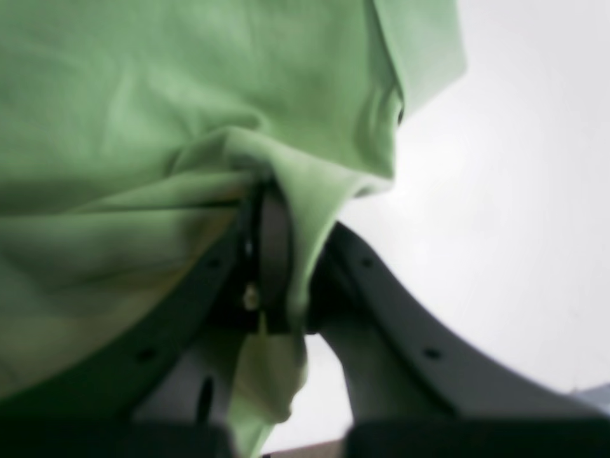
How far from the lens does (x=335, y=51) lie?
0.138m

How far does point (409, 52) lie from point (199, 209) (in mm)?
109

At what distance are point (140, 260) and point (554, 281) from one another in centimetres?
20.3

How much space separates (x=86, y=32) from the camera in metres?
0.122

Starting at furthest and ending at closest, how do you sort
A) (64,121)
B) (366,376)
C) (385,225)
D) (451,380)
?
(385,225)
(64,121)
(366,376)
(451,380)

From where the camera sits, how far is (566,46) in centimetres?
17.5

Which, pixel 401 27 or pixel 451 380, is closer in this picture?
pixel 451 380

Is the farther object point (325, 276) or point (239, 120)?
point (239, 120)

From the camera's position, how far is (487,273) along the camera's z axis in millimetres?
183

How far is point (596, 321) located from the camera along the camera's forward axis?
0.638ft

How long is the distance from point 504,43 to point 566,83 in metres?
0.039

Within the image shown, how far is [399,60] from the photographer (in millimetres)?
143

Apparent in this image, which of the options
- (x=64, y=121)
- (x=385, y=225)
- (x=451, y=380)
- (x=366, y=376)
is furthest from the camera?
(x=385, y=225)

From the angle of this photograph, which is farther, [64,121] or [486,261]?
[486,261]

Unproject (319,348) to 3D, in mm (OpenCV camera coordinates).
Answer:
(7, 60, 175)

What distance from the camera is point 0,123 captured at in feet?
0.390

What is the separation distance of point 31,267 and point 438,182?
17.6 cm

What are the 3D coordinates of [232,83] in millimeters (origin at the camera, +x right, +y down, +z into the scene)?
(-28, -56, 134)

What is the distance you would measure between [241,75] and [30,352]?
132 millimetres

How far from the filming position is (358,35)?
0.455 feet

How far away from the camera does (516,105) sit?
175 millimetres

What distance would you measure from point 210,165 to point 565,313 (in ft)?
0.651

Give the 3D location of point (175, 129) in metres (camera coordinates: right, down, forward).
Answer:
(-0.049, -0.037, 0.129)
